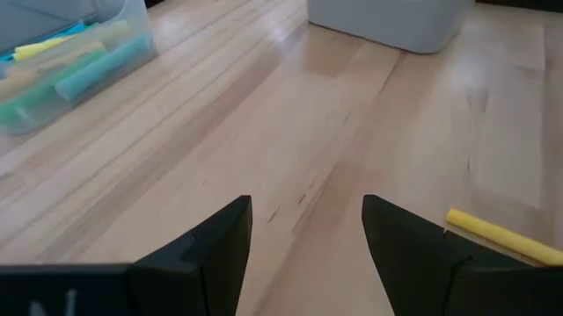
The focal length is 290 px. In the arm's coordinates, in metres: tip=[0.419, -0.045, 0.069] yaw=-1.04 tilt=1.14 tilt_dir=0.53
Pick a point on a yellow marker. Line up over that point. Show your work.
Yellow marker: at (497, 236)
Going straight down, the gripper lands at: (301, 285)
Gap right in the image ≈ 0.119 m
Gap up in the image ≈ 0.025 m
Image right, in the arm's axes = (cos(yaw), sin(yaw)) = (cos(-1.04), sin(-1.04)) = (0.506, -0.862)
Image up, in the arm's axes = (-sin(yaw), cos(yaw)) = (0.862, 0.506)
Move = gap right × image right + gap up × image up = 0.119 × (0.506, -0.862) + 0.025 × (0.862, 0.506) = (0.082, -0.090) m
New position = tip + move = (0.419, -0.045) + (0.082, -0.090) = (0.501, -0.135) m
Distance to move = √(0.082² + (-0.090)²) = 0.122 m
Lined up to begin with (within 0.02 m)? 0.122 ≥ 0.02, so no
